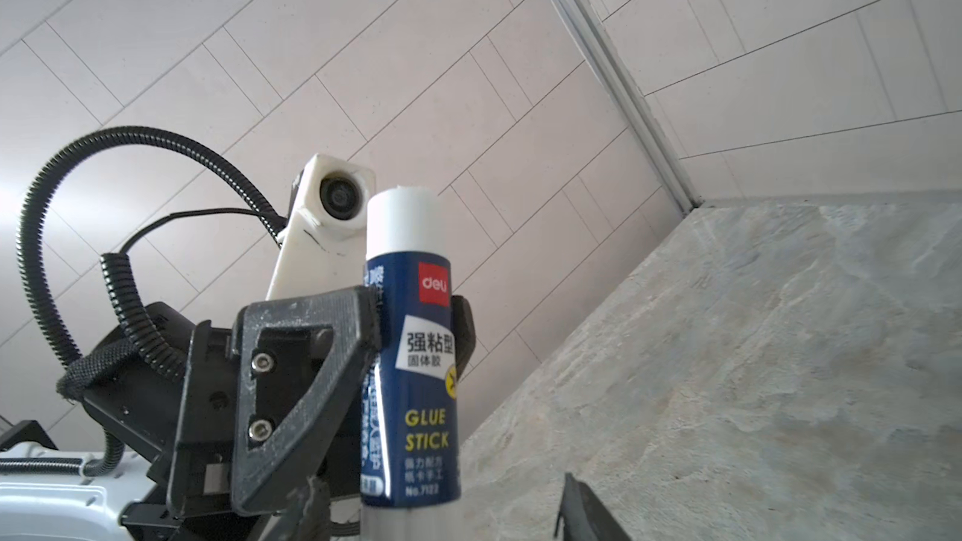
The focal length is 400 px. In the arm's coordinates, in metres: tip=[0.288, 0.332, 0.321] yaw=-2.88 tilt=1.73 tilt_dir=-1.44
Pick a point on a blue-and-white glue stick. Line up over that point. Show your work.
Blue-and-white glue stick: pixel (411, 475)
Where the gripper would land: (439, 506)
Gap right in the image ≈ 0.000 m
Gap up in the image ≈ 0.000 m
Image right, in the arm's axes = (cos(yaw), sin(yaw)) = (cos(-2.88), sin(-2.88)) = (-0.966, -0.259)
Image up, in the arm's axes = (-sin(yaw), cos(yaw)) = (0.259, -0.966)
Move = gap right × image right + gap up × image up = 0.000 × (-0.966, -0.259) + 0.000 × (0.259, -0.966) = (0.000, 0.000) m
Goal = tip + move = (0.288, 0.332) + (0.000, 0.000) = (0.288, 0.332) m
Distance to move = √(0.000² + 0.000²) = 0.000 m
Already lined up (within 0.02 m)? 0.000 < 0.02, so yes
